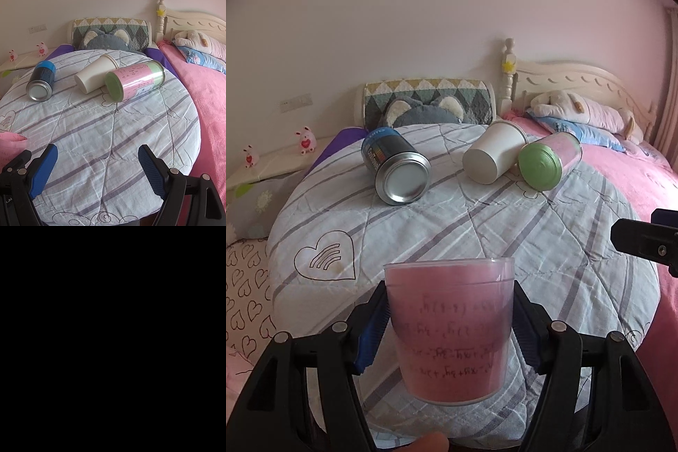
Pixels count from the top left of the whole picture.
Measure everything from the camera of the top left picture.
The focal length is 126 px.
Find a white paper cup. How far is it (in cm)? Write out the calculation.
Location: (95, 77)
Edge pixels: (89, 64), (105, 84)
Size in the image = √((105 − 89)² + (84 − 64)²) = 26 px
Actual size ≈ 6.0 cm
Distance = focal length × actual size ÷ size in the image = 126 × 6.0 ÷ 26 = 29.1 cm
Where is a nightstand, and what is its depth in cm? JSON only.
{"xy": [22, 63], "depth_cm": 111.7}
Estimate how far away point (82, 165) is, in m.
0.180
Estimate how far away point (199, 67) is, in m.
0.671
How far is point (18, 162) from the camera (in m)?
0.131
